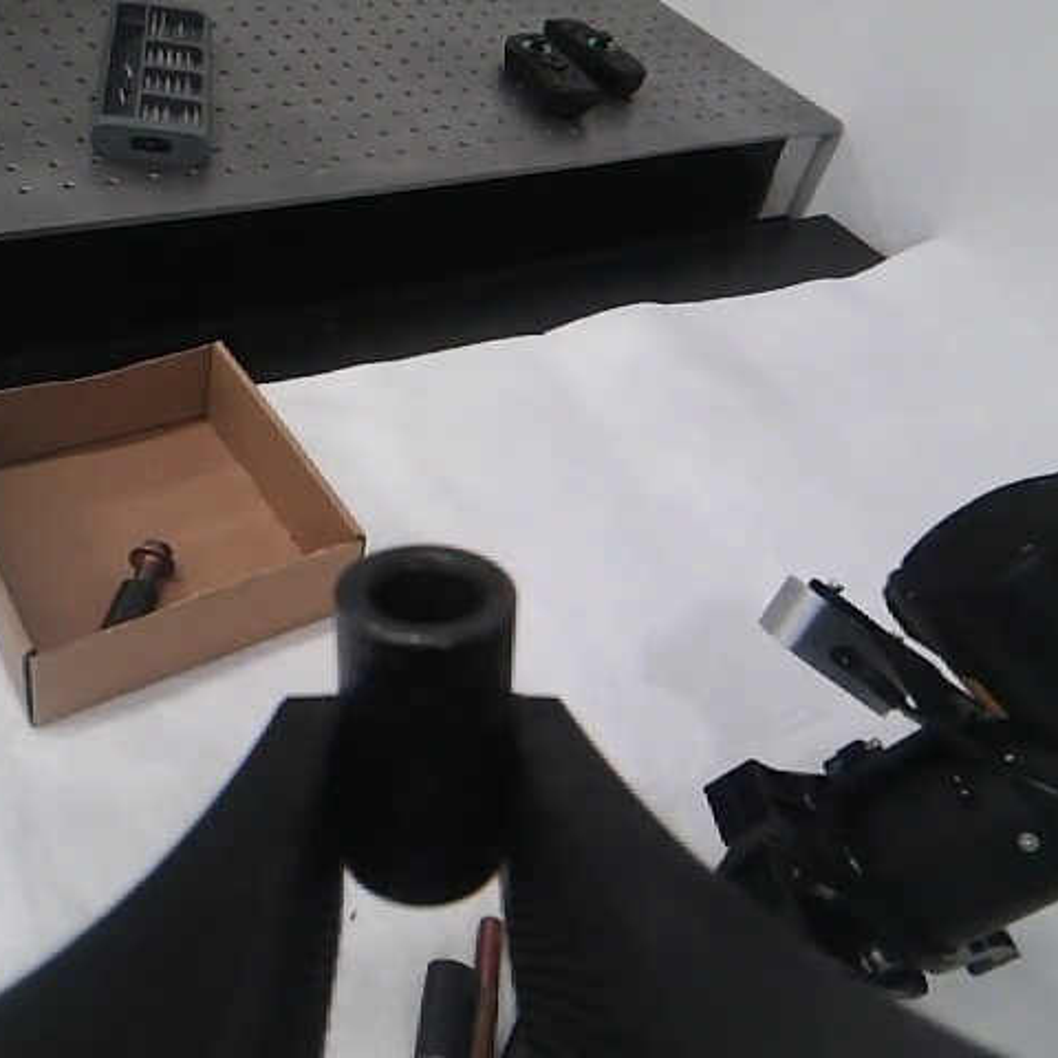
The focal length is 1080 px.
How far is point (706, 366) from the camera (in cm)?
69.8
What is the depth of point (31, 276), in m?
0.595
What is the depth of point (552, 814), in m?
0.090
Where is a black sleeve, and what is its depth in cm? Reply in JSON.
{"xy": [426, 664], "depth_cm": 10.0}
